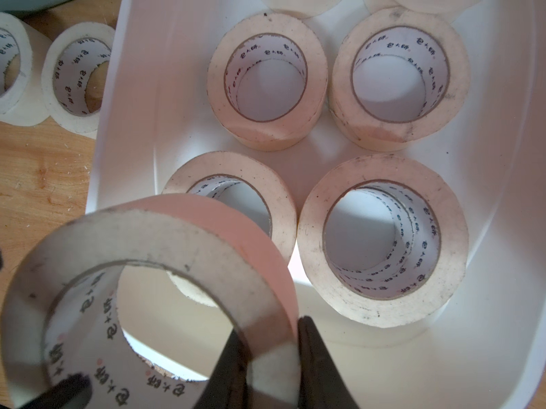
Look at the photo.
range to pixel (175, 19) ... 8.9 in
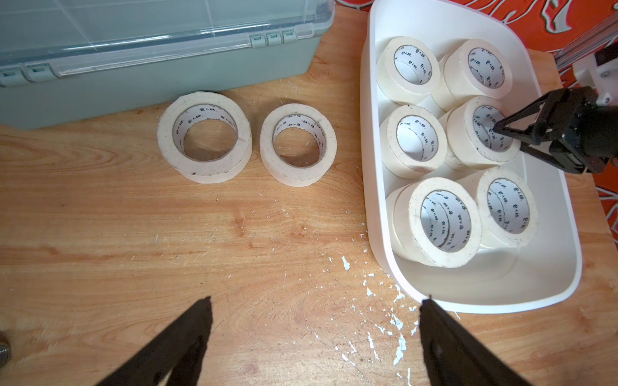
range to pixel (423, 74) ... 16.7 in
